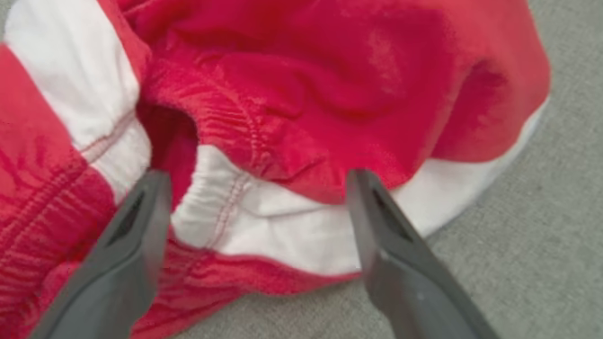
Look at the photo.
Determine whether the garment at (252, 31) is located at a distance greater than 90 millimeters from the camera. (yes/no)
yes

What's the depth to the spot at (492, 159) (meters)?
0.13 meters

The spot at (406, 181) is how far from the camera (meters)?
0.13 meters

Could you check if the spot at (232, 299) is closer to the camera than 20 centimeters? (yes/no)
yes

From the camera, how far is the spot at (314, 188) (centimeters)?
12 centimeters

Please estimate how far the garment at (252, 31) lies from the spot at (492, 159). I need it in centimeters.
8 centimeters

